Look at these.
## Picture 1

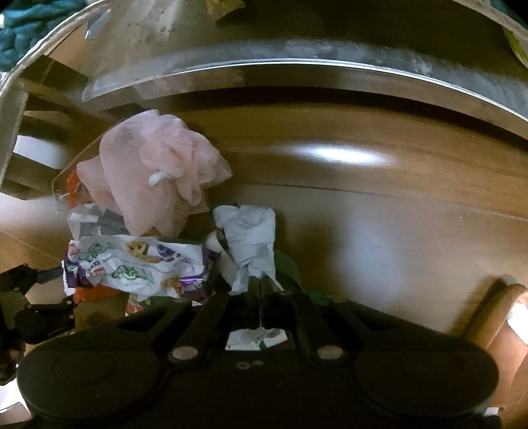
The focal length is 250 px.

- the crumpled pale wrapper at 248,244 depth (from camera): 189 millimetres
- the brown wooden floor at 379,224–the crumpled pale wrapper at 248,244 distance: 136 millimetres
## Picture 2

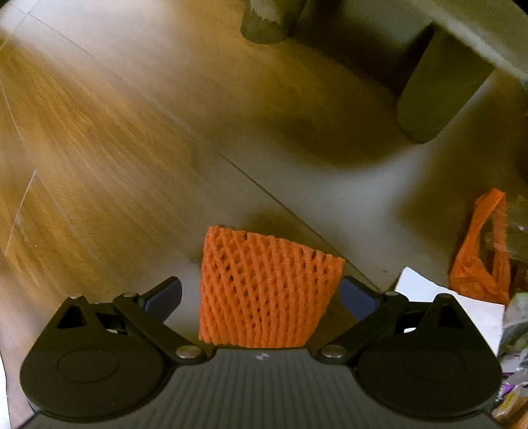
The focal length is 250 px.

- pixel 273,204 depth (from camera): 186 millimetres
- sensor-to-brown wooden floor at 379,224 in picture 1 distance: 226 millimetres
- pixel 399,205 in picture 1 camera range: 221 millimetres
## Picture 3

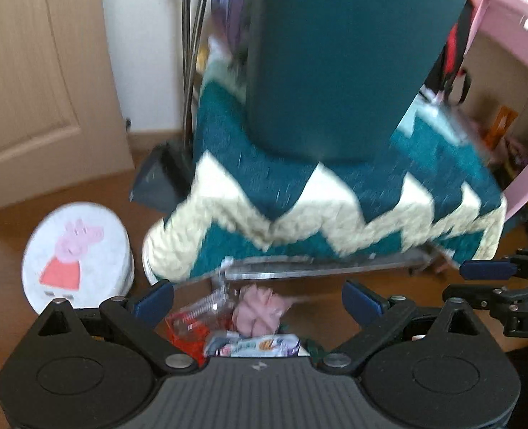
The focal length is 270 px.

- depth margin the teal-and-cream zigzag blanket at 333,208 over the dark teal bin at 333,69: 107 millimetres
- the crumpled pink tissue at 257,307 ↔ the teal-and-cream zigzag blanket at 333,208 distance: 289 millimetres
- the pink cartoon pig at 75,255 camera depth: 450 millimetres
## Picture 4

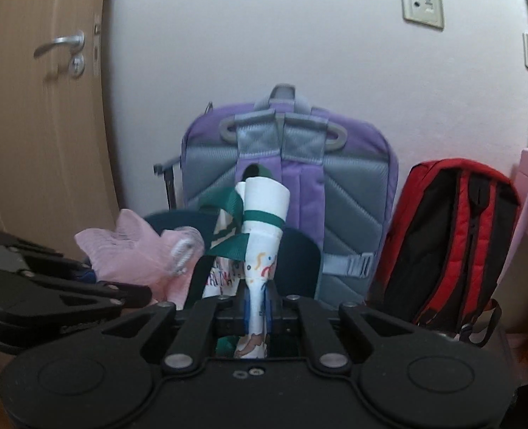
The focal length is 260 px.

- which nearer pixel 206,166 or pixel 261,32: Pixel 206,166
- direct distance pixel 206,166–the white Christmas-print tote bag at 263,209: 237 millimetres
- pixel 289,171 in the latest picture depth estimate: 309 millimetres
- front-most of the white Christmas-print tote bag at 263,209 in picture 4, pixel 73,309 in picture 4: Pixel 73,309 in picture 4
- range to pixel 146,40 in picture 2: 187 millimetres
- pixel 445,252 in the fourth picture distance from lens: 399 millimetres
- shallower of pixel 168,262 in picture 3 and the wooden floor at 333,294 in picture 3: Pixel 168,262 in picture 3
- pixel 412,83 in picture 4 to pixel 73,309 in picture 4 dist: 551 millimetres
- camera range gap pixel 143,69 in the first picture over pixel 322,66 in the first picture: 28 millimetres
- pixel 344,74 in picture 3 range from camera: 237 millimetres
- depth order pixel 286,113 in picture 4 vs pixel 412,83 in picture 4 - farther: Pixel 412,83 in picture 4
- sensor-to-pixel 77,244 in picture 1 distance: 203 millimetres
